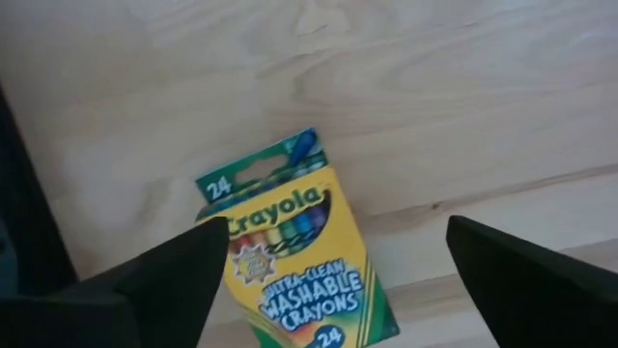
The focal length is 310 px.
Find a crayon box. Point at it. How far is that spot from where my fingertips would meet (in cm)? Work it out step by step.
Where the fingertips would meet: at (340, 231), depth ≈ 11.0 cm
Crayon box: at (303, 283), depth ≈ 16.1 cm
Forward = object depth − fingertip depth = 16.1 − 11.0 = 5.1 cm
Right of the fingertips ≈ -1.4 cm
Down from the fingertips ≈ 3.6 cm
Straight-line distance = √(forward² + right² + down²) = √(5.1² + (-1.4)² + 3.6²) = 6.4 cm
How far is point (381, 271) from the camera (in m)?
0.19
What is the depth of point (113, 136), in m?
0.17
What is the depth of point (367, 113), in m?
0.17
